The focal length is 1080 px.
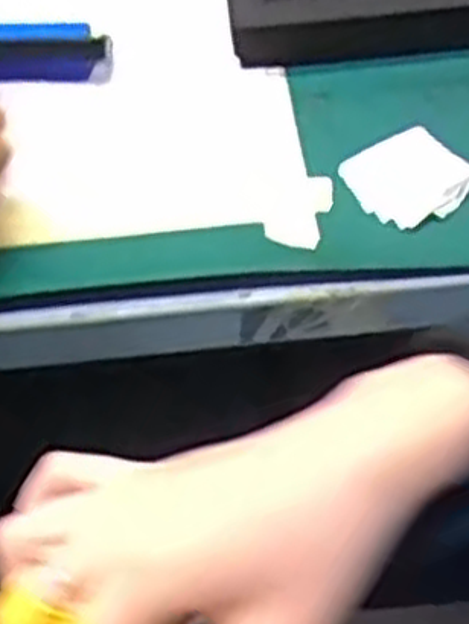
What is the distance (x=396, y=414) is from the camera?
0.33 metres

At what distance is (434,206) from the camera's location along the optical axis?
1.839ft

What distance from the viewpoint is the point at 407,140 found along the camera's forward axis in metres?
0.58

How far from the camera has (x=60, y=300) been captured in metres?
0.54

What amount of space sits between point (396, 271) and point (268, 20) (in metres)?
0.19

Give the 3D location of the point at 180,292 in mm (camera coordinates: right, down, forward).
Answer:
(-27, -9, 531)

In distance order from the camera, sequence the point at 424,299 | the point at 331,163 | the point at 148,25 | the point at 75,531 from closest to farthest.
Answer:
the point at 75,531 → the point at 424,299 → the point at 331,163 → the point at 148,25

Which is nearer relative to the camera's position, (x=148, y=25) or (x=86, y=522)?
(x=86, y=522)

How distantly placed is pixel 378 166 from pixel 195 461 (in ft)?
0.92

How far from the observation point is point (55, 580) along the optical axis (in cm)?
29.8

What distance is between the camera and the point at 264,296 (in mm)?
531

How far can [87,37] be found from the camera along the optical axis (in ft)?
2.09

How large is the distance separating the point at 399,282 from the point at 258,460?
0.733 ft

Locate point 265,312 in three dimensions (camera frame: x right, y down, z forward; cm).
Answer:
(1.6, 0.1, 54.1)

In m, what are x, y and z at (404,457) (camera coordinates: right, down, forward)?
(0.050, 0.043, 0.313)

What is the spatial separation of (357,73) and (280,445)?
1.165ft

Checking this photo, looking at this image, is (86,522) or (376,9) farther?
(376,9)

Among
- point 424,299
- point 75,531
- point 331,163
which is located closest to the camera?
point 75,531

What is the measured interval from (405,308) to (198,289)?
0.10m

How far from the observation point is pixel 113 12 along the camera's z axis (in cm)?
70.1

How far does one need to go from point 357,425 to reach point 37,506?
10.5 centimetres

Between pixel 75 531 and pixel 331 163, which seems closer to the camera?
pixel 75 531

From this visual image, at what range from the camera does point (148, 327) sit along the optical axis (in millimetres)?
544
